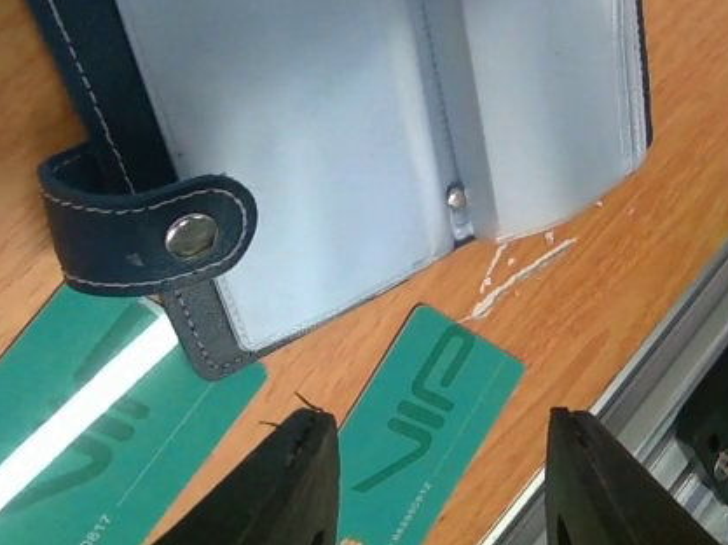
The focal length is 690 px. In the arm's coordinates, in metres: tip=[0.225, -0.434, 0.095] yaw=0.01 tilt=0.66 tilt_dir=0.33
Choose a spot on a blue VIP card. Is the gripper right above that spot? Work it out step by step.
Blue VIP card: at (430, 406)
Going straight down, the gripper lands at: (253, 287)
Offset right in the picture ≈ 0.054 m
Offset up in the picture ≈ -0.053 m
Picture right, in the arm's axes = (cos(yaw), sin(yaw)) = (cos(0.01), sin(0.01)) = (1.000, 0.010)
Picture up, in the arm's axes = (-sin(yaw), cos(yaw)) = (-0.010, 1.000)
Move = offset right × picture right + offset up × picture up = 0.054 × (1.000, 0.010) + (-0.053) × (-0.010, 1.000) = (0.055, -0.052) m
New position = tip + move = (0.225, -0.434) + (0.055, -0.052) = (0.280, -0.486) m
Length of the move = √(0.055² + (-0.052)²) = 0.076 m
Lined up (within 0.02 m)? 0.076 ≥ 0.02, so no
